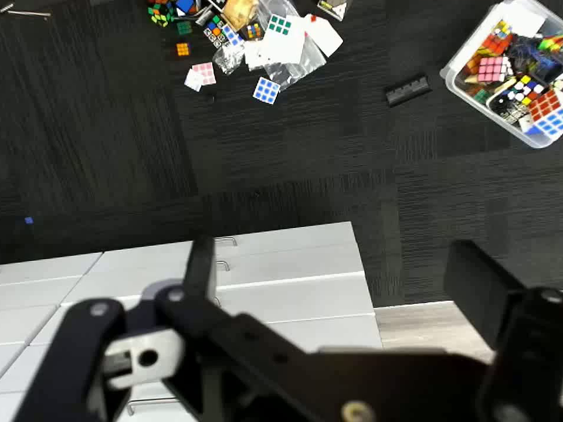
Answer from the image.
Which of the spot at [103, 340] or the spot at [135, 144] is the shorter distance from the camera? Looks like the spot at [103, 340].
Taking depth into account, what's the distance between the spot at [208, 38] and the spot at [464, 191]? They're about 89.5 centimetres apart.
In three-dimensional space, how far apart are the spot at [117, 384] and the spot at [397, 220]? Around 137.5 centimetres, point to point.
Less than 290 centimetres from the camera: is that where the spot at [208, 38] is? Yes.
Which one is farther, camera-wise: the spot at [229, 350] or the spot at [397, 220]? The spot at [397, 220] is farther.
